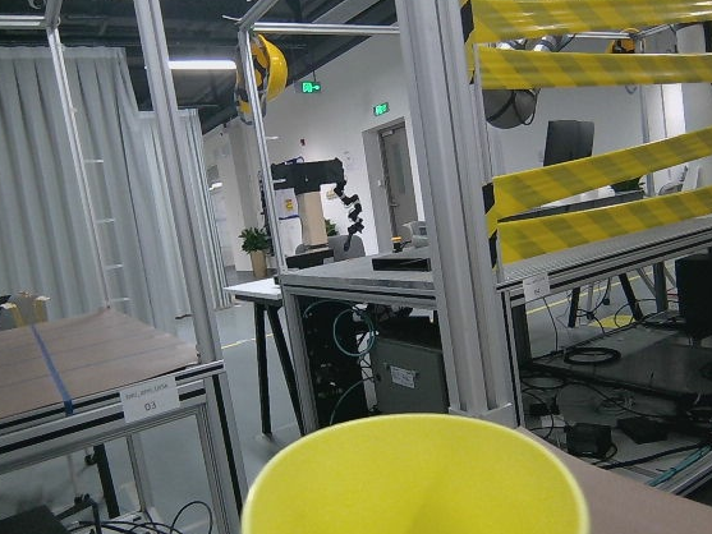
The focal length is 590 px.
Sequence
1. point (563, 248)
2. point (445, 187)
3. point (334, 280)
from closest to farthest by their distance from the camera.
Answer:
point (445, 187), point (563, 248), point (334, 280)

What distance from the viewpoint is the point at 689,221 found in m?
1.713

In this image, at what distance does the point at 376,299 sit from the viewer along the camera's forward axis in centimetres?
169.6

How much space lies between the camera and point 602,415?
215.8 centimetres

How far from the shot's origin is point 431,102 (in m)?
0.381

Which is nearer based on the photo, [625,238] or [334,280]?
[625,238]

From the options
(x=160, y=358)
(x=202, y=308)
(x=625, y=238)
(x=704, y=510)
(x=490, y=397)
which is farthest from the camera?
(x=625, y=238)

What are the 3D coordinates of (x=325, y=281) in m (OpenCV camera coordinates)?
(-0.101, 0.049, 1.954)

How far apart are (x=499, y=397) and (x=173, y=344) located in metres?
0.866

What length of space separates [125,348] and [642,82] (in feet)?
4.689

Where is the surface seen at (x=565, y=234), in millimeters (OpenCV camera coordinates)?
(502, -78, 1413)

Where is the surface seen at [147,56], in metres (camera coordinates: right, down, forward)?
(-0.307, -0.311, 0.890)

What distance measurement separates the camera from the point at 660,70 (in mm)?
1601

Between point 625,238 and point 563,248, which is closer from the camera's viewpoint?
point 563,248

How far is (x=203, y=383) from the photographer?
93.3 cm

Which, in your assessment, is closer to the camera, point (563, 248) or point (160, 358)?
point (160, 358)

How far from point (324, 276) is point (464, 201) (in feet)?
5.258

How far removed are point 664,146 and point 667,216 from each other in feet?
0.631

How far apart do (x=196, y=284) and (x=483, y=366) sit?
62.2cm

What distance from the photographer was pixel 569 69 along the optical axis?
1416 millimetres

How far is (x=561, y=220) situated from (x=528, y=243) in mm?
125

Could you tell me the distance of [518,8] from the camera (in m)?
1.323

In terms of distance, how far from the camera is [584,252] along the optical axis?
1.463m
